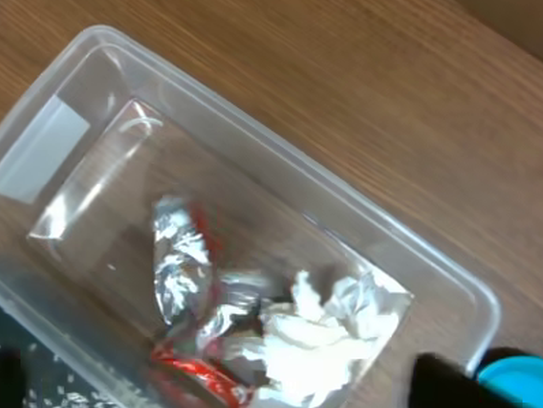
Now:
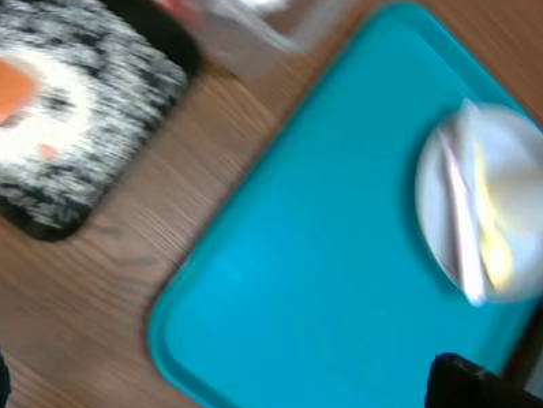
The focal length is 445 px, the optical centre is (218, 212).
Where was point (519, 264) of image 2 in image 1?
out of view
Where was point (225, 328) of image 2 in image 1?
out of view
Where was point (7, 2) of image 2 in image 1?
[64, 395]
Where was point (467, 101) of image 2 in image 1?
out of view
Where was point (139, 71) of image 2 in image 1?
out of view
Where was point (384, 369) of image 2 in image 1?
out of view
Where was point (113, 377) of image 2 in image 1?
out of view
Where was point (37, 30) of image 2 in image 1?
out of view
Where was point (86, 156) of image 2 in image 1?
out of view
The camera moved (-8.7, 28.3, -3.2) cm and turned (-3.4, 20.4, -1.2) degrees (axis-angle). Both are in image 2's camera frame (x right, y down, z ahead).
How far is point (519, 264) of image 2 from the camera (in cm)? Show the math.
Same point in image 1: out of view, so can't triangulate
Depth by eye: about 44.2 cm
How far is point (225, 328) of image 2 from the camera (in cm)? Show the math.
Same point in image 1: out of view, so can't triangulate
Depth by eye: about 36.4 cm
